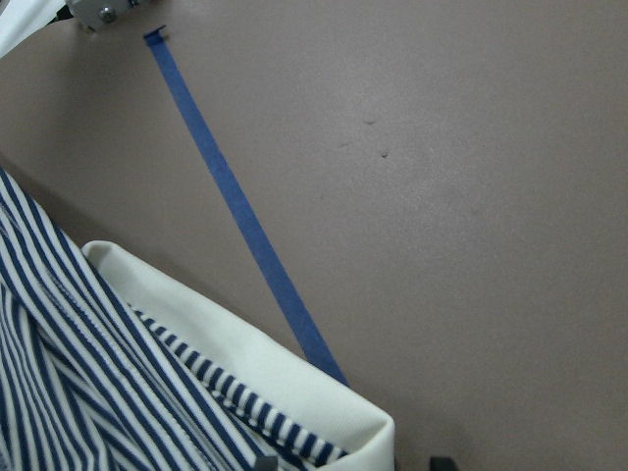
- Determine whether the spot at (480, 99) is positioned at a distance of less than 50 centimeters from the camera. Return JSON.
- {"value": true}
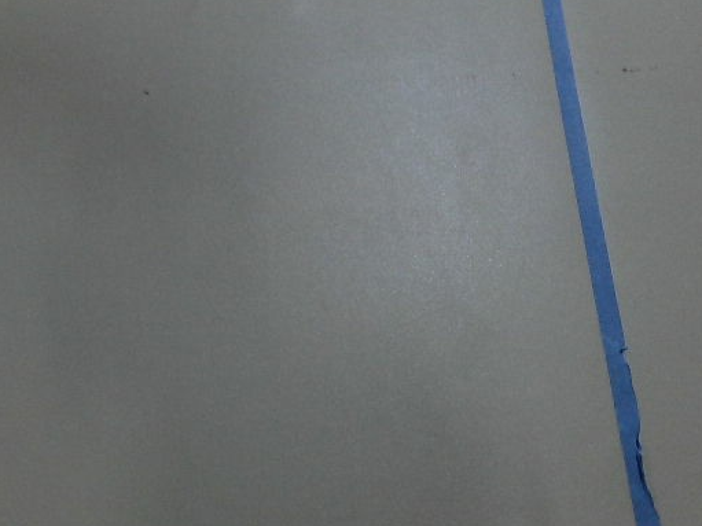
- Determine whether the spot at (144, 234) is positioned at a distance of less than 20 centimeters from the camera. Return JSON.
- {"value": false}
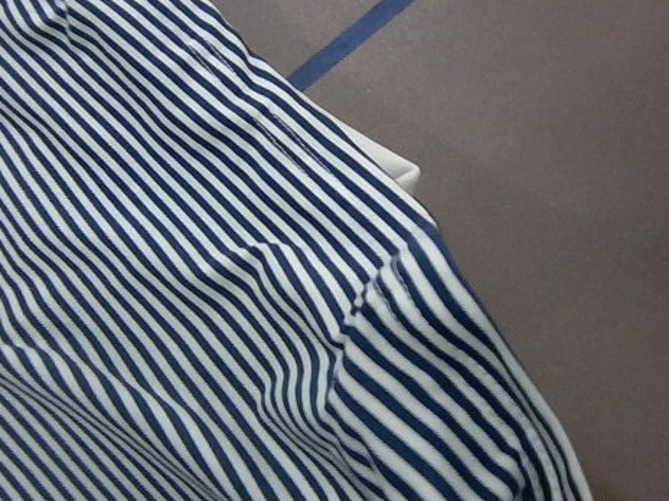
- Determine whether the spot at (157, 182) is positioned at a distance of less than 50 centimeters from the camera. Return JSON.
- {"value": true}
